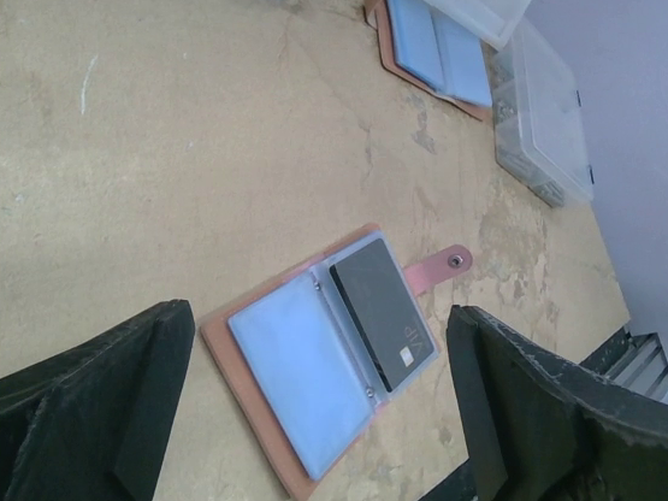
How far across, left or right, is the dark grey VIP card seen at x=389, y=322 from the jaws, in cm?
3.6 cm right
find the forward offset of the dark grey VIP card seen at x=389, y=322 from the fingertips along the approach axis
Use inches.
roughly 3.8 in
